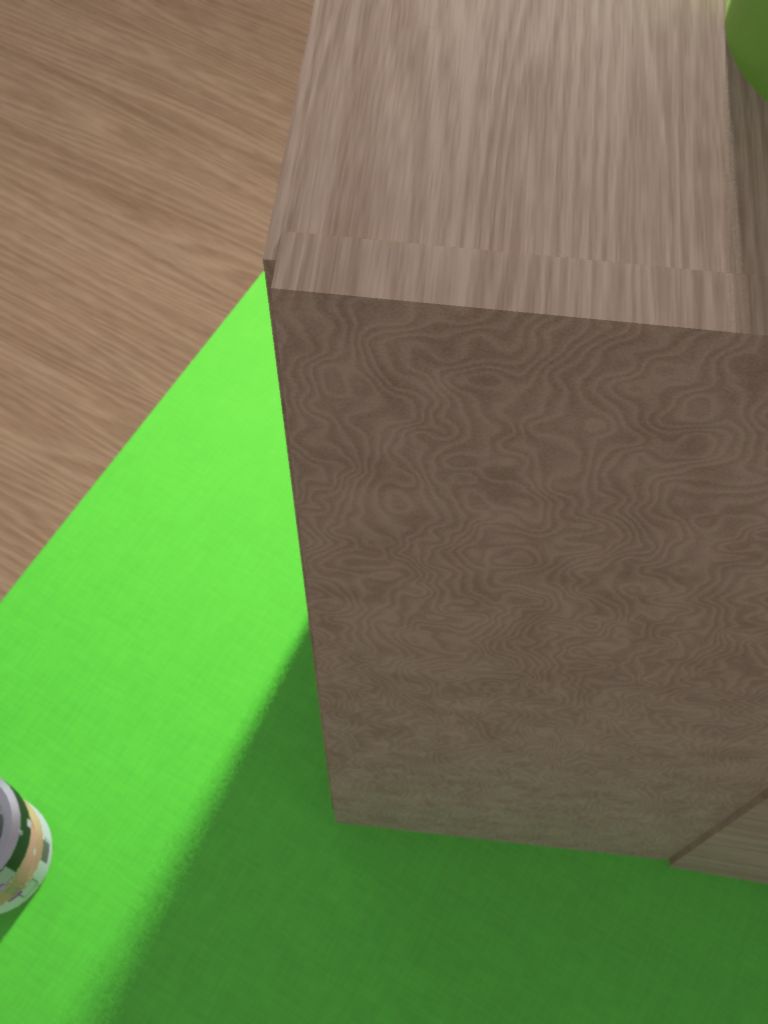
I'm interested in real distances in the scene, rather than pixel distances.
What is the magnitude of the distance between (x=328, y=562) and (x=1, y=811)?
42.7 cm

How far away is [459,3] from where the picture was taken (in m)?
0.32

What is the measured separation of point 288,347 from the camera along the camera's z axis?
0.29 metres

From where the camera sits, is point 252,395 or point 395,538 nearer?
point 395,538

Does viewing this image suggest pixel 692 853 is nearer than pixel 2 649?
Yes

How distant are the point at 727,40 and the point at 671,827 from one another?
547 mm

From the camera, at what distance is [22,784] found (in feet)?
2.76

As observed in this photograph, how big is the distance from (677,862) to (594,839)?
0.223ft

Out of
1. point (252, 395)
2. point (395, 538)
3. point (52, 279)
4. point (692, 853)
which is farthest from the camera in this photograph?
point (52, 279)

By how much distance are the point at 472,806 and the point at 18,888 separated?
12.63 inches

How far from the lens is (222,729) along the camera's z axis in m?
0.86

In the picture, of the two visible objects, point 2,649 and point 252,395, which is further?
point 252,395

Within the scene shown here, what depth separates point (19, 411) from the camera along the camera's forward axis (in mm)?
1767

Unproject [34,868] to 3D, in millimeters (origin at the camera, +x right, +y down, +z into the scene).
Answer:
(-248, 253, 783)

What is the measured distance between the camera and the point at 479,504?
0.35 m

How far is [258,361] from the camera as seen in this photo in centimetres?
102.1

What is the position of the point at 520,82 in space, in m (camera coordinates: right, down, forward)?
(0.037, -0.117, 0.301)

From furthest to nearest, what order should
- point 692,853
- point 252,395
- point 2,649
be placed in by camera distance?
point 252,395
point 2,649
point 692,853

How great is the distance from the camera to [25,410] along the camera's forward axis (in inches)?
69.61

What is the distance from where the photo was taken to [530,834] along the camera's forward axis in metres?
0.80

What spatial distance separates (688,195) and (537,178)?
0.04m

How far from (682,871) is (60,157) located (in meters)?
1.71

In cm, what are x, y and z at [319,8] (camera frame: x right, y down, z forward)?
(-1.8, -14.3, 31.3)
